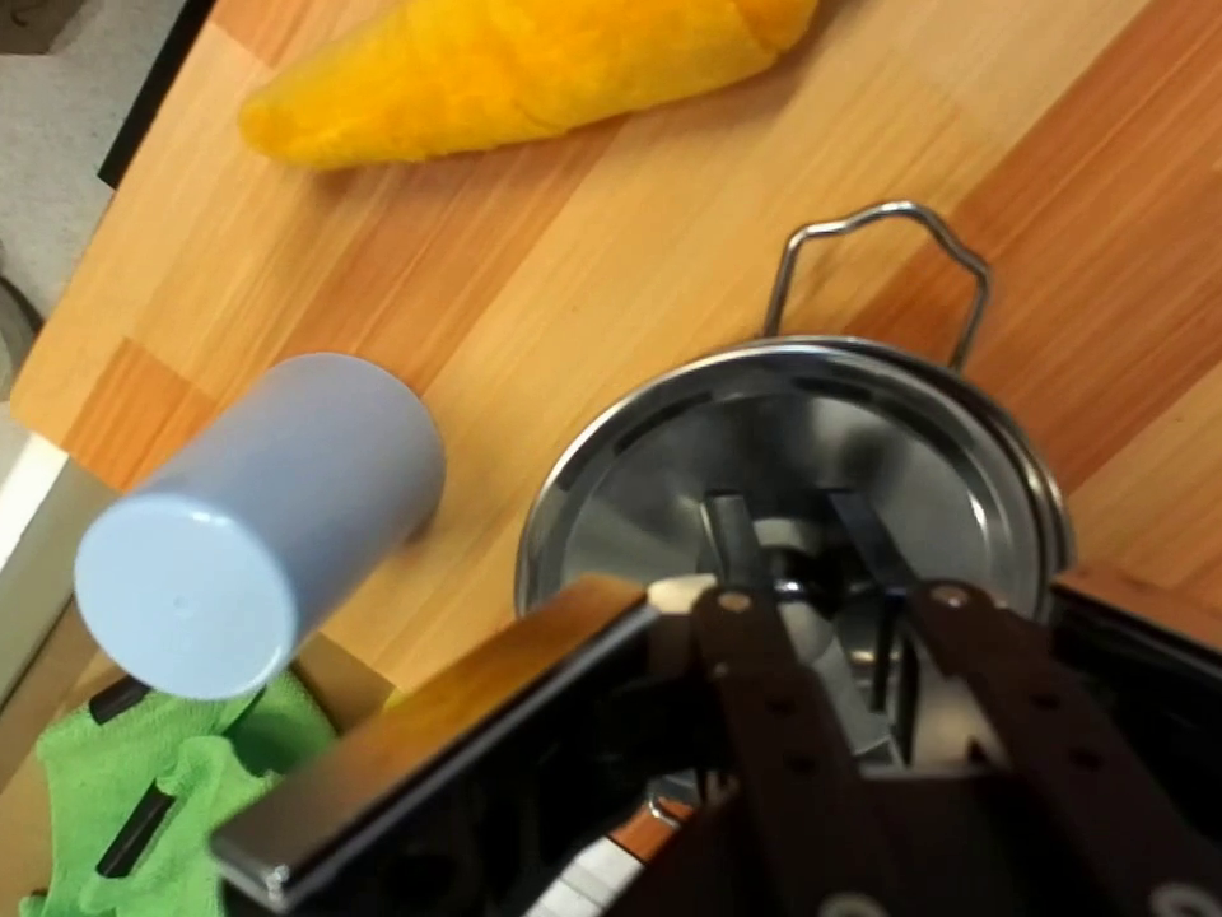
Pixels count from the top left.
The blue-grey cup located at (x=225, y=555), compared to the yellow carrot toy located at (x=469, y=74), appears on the left side in the image.
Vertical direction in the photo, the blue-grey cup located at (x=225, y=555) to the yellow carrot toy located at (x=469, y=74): up.
